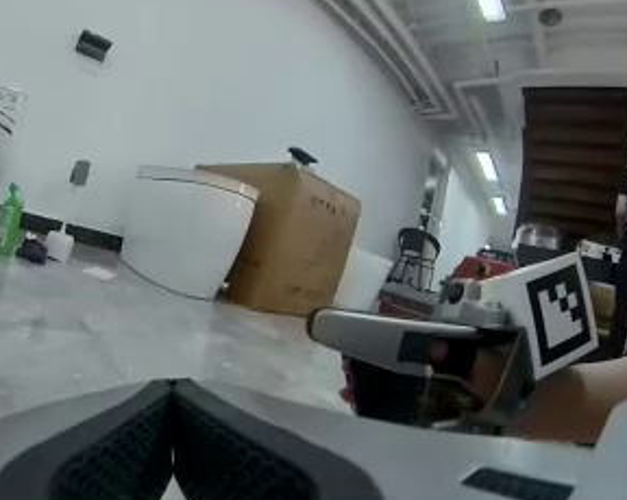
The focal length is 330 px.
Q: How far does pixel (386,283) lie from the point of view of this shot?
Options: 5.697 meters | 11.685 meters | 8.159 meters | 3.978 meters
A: 3.978 meters
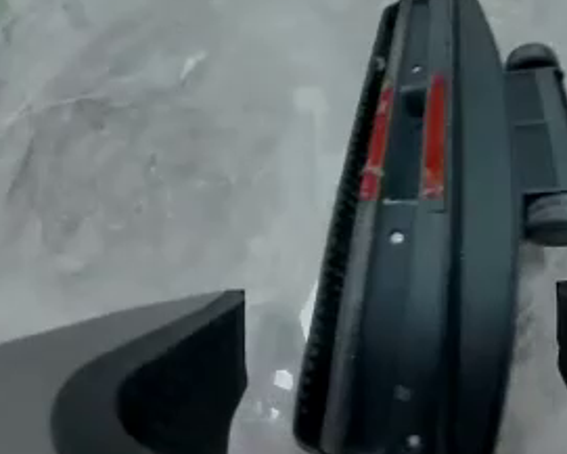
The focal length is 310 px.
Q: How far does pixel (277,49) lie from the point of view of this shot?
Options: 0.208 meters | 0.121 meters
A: 0.208 meters
